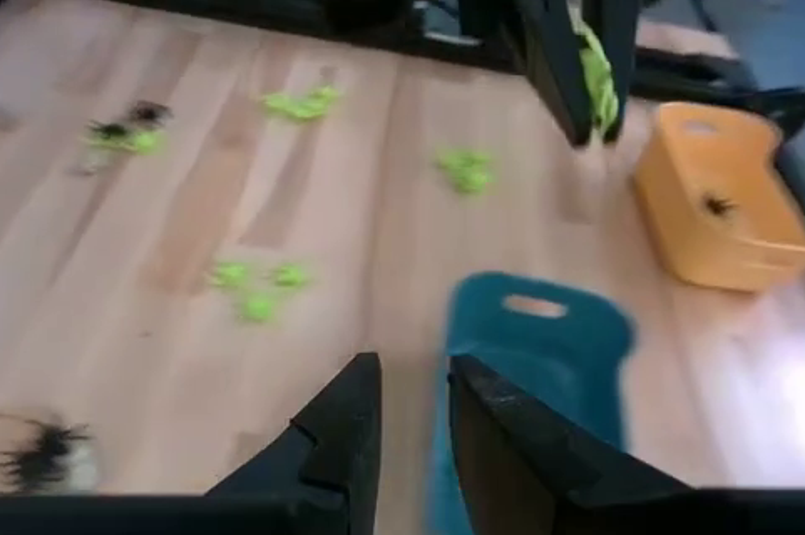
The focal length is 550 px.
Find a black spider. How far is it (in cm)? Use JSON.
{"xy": [34, 465], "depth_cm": 25.7}
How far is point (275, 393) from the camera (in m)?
0.300
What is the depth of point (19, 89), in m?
0.428
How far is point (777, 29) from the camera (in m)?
2.818
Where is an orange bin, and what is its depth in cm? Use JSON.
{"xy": [737, 239], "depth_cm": 34.6}
